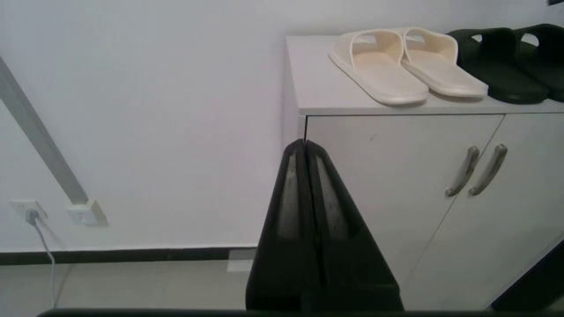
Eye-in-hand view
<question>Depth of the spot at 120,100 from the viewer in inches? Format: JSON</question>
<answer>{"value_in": 26.5}</answer>
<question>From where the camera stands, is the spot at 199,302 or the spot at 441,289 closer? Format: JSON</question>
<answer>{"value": "spot at 441,289"}</answer>
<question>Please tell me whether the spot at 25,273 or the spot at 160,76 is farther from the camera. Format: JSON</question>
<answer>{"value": "spot at 25,273"}</answer>
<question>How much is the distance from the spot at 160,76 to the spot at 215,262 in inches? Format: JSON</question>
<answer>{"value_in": 27.7}</answer>
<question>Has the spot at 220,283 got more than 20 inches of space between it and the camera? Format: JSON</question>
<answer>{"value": true}</answer>
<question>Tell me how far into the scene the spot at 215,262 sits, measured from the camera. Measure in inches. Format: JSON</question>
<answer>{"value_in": 41.8}</answer>
